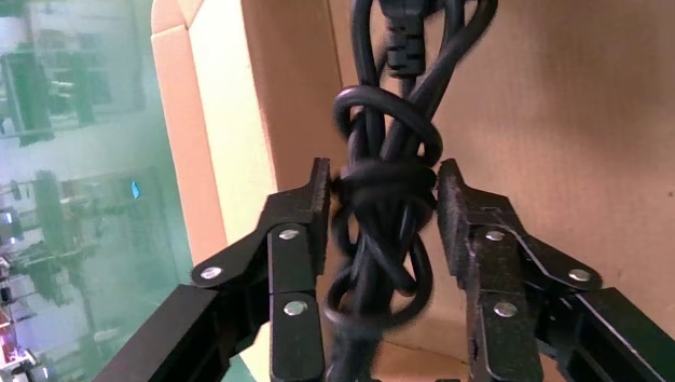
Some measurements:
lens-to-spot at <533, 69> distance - 7.3in
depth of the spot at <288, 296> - 3.9in
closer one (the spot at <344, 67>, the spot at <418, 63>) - the spot at <418, 63>
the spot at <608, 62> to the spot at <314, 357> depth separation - 3.1in
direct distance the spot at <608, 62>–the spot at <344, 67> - 5.3in
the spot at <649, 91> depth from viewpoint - 6.2in
